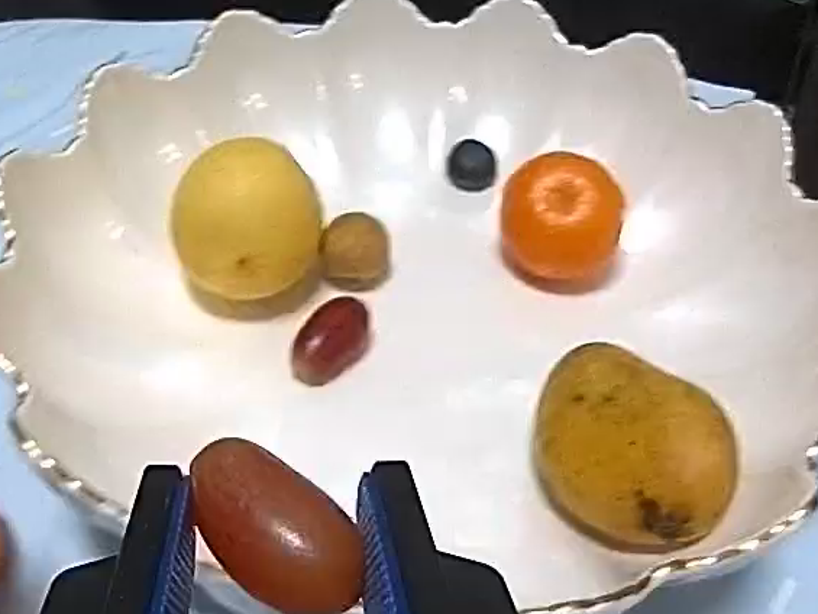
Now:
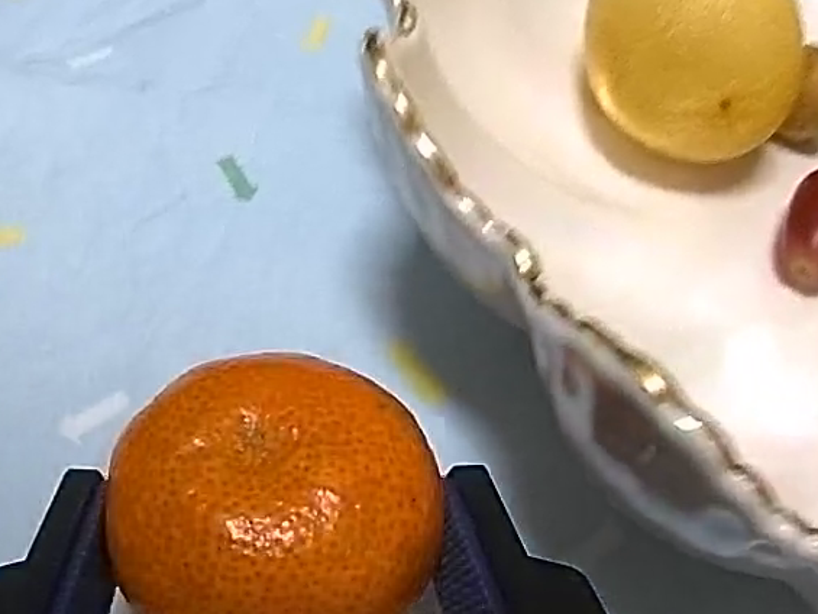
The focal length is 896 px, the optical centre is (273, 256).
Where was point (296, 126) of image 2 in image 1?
hidden
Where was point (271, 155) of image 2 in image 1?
out of view
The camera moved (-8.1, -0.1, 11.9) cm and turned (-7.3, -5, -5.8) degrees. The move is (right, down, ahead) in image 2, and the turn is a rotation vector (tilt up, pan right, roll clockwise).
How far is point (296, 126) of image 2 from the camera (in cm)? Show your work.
Same point in image 1: hidden, so can't triangulate
Estimated depth ≈ 22.6 cm
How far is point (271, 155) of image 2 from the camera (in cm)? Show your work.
Same point in image 1: out of view, so can't triangulate
Estimated depth ≈ 21.9 cm
